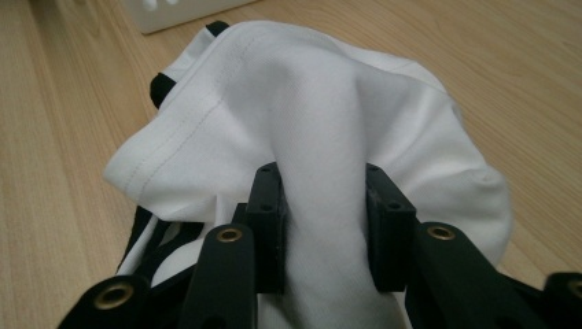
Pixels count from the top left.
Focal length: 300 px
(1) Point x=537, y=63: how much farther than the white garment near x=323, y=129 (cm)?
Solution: 12.7 cm.
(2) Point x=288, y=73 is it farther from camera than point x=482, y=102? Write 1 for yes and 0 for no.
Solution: 0
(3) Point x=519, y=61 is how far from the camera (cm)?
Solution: 21.2 cm.
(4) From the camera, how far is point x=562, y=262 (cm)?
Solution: 13.5 cm.
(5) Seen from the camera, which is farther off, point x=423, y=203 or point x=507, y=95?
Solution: Point x=507, y=95.
